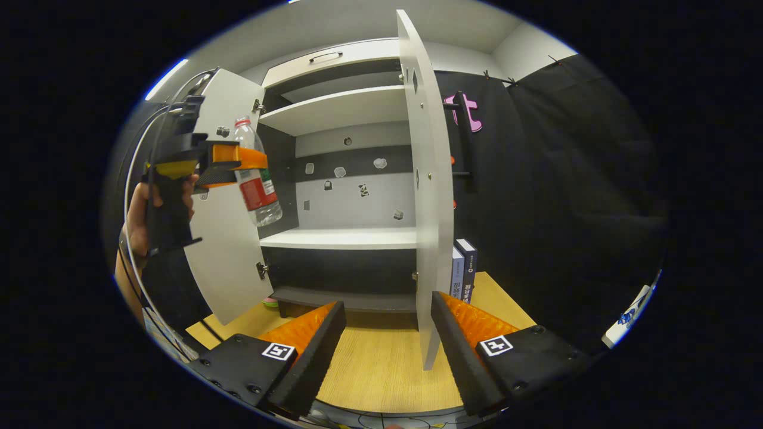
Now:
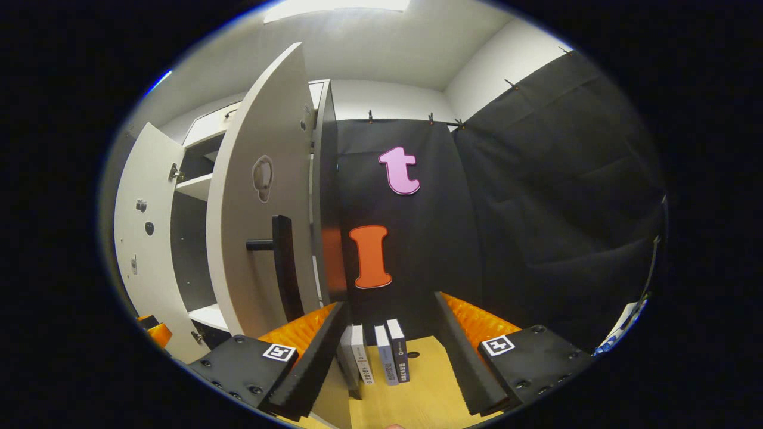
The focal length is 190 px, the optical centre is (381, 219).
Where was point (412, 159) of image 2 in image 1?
[474, 104]
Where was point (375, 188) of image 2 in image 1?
hidden
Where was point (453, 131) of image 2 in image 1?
[508, 87]
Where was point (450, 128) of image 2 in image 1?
[505, 85]
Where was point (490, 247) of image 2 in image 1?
[542, 189]
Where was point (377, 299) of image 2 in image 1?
hidden
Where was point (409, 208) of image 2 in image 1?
[475, 145]
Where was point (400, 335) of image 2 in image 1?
[472, 249]
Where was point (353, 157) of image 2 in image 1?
hidden
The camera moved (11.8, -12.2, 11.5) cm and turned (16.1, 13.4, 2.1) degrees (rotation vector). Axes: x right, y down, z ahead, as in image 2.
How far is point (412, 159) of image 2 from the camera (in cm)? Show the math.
In image 1: (474, 104)
Lens distortion: too large to triangulate
Depth ≈ 89.0 cm
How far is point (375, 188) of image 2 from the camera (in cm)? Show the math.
In image 1: hidden, so can't triangulate
Depth ≈ 84.7 cm
